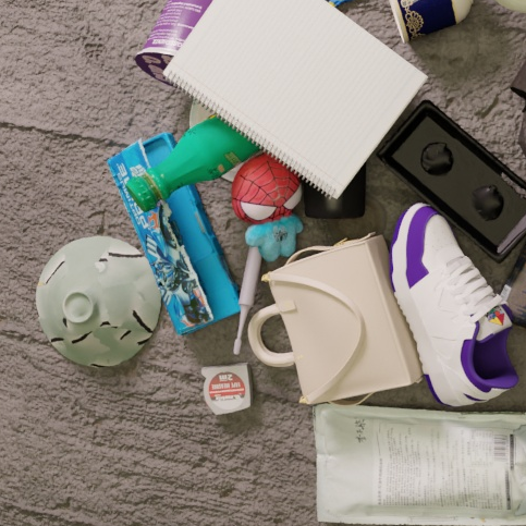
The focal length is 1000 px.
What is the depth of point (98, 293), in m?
1.234
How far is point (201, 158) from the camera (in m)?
1.150
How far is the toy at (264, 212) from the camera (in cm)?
120.6
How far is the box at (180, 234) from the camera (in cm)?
123.7
